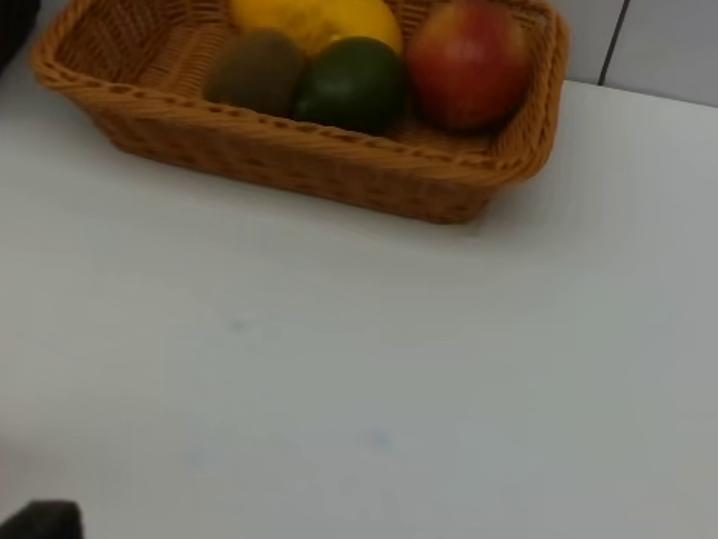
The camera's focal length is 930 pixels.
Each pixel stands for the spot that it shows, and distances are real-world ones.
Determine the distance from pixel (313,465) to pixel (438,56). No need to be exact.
about 10 inches
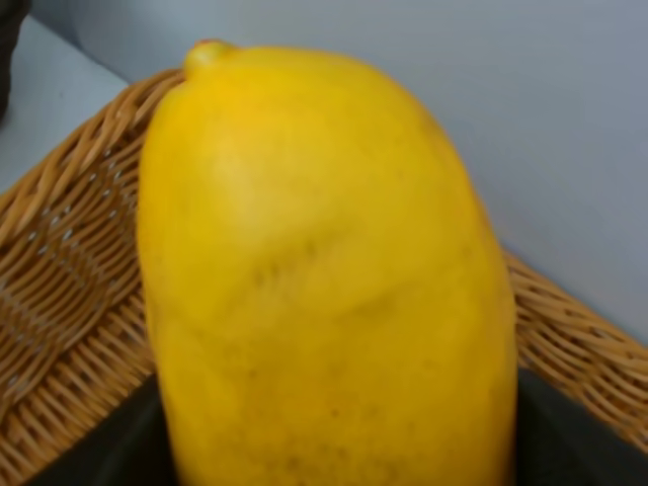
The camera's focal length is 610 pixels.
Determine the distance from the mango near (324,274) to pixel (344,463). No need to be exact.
about 1 inch
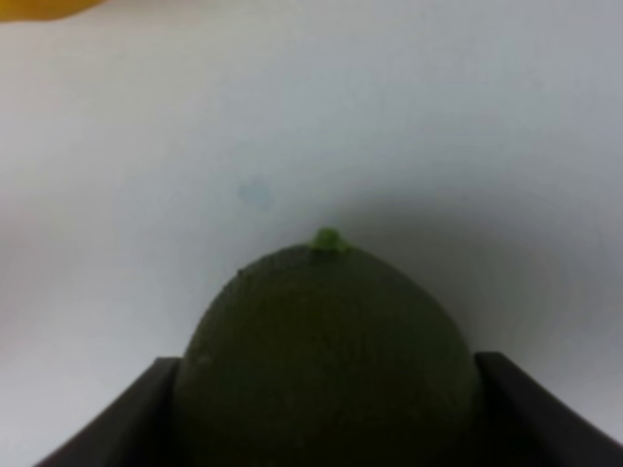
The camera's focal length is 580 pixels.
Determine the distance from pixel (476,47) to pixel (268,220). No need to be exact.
about 2 inches
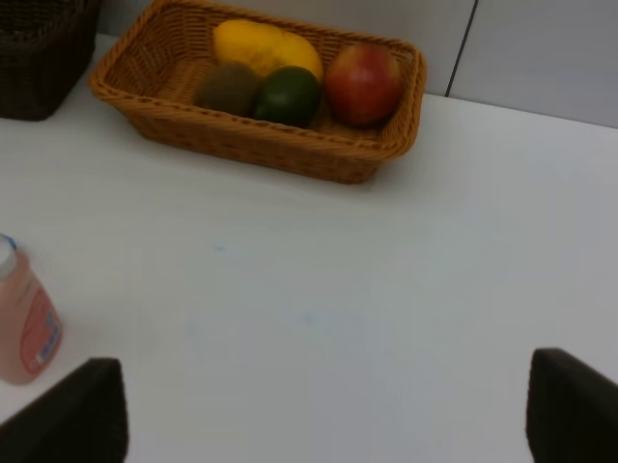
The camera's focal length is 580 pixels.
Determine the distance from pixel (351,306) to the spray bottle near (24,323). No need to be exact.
about 9 inches
